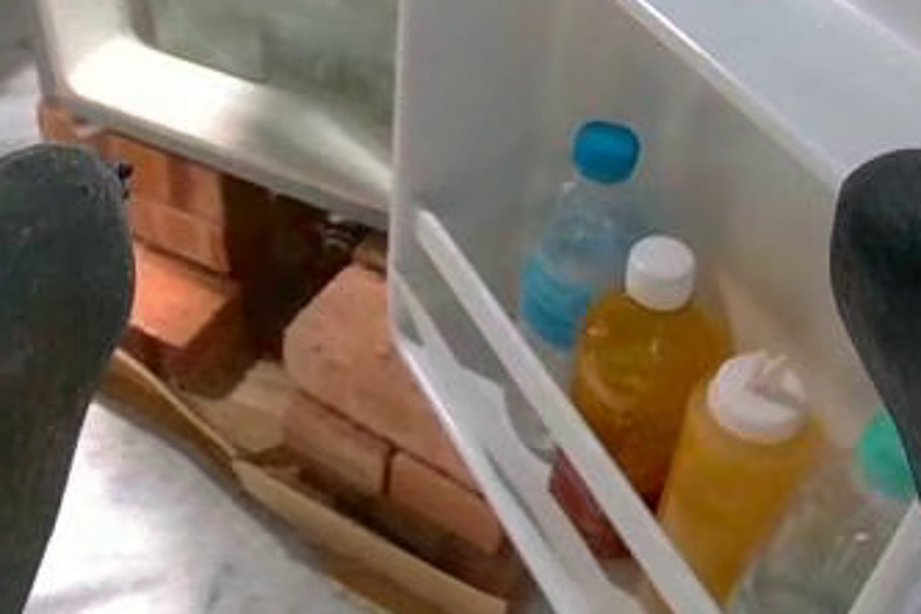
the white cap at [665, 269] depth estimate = 49 cm
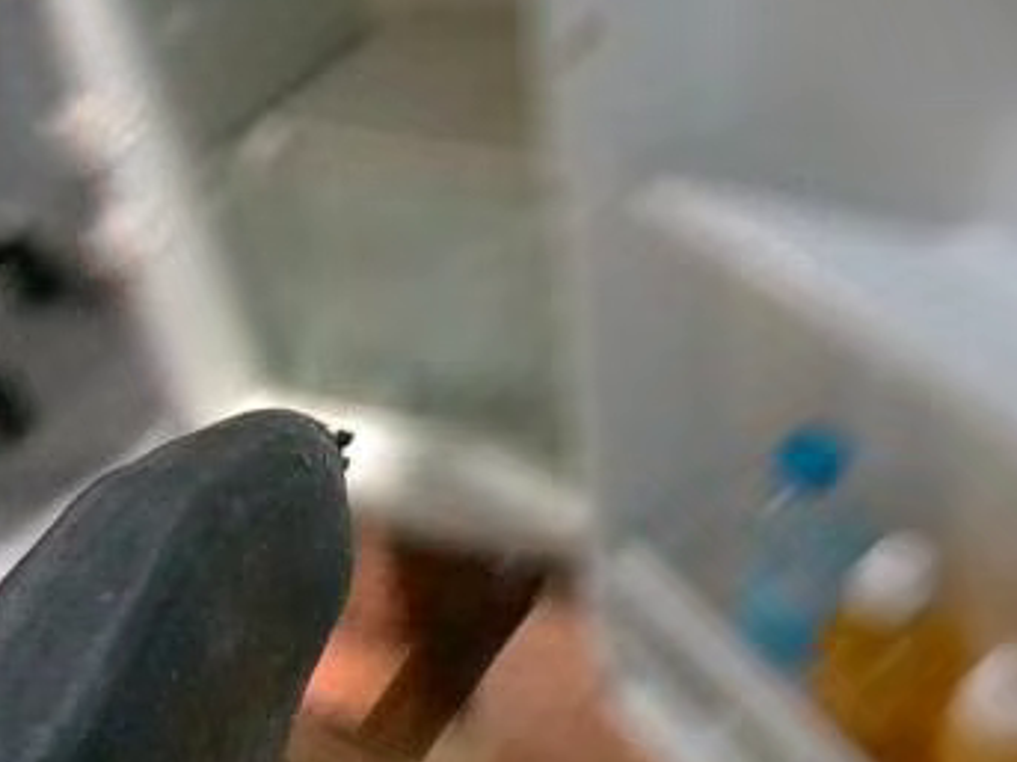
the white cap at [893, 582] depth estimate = 51 cm
